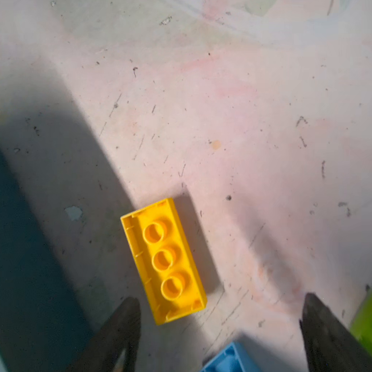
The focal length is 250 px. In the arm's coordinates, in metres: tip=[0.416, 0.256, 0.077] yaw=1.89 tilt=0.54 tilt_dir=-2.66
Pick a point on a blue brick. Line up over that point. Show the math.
Blue brick: at (229, 360)
Where the gripper would land: (222, 259)
Offset right in the picture ≈ 0.004 m
Offset up in the picture ≈ -0.052 m
Picture right, in the arm's axes = (cos(yaw), sin(yaw)) = (cos(1.89), sin(1.89)) = (-0.314, 0.949)
Picture up, in the arm's axes = (-sin(yaw), cos(yaw)) = (-0.949, -0.314)
Move = offset right × picture right + offset up × picture up = 0.004 × (-0.314, 0.949) + (-0.052) × (-0.949, -0.314) = (0.048, 0.020) m
New position = tip + move = (0.416, 0.256) + (0.048, 0.020) = (0.464, 0.276) m
Distance to move = √(0.048² + 0.020²) = 0.052 m
Lined up to begin with (within 0.02 m)? 0.052 ≥ 0.02, so no
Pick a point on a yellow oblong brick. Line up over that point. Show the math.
Yellow oblong brick: at (164, 260)
Where the gripper would land: (222, 259)
Offset right in the picture ≈ -0.034 m
Offset up in the picture ≈ 0.001 m
Picture right, in the arm's axes = (cos(yaw), sin(yaw)) = (cos(1.89), sin(1.89)) = (-0.314, 0.949)
Picture up, in the arm's axes = (-sin(yaw), cos(yaw)) = (-0.949, -0.314)
Move = offset right × picture right + offset up × picture up = -0.034 × (-0.314, 0.949) + 0.001 × (-0.949, -0.314) = (0.010, -0.033) m
New position = tip + move = (0.416, 0.256) + (0.010, -0.033) = (0.426, 0.223) m
Distance to move = √(0.010² + (-0.033)²) = 0.034 m
Lined up to begin with (within 0.02 m)? 0.034 ≥ 0.02, so no
